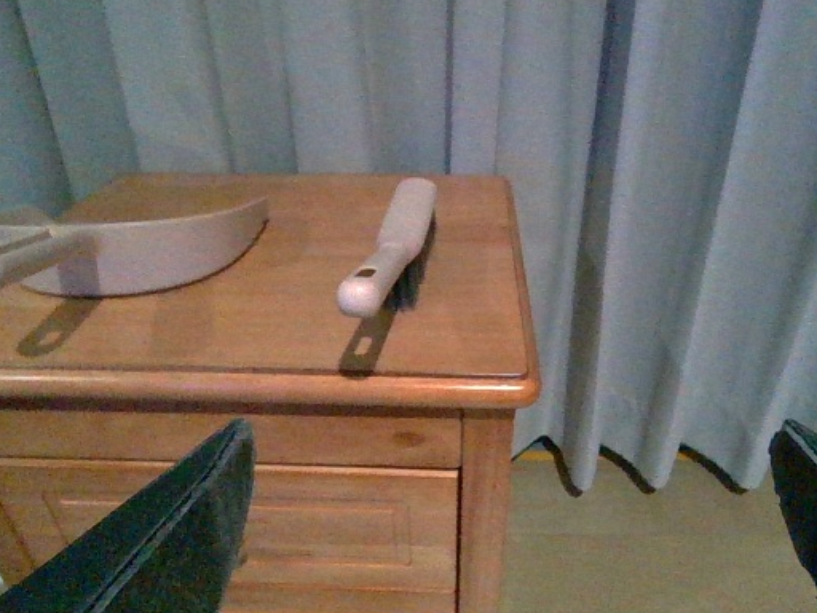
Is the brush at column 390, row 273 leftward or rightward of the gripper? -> Left.
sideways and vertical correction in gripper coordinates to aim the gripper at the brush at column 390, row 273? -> Left by 52 mm; down by 127 mm.
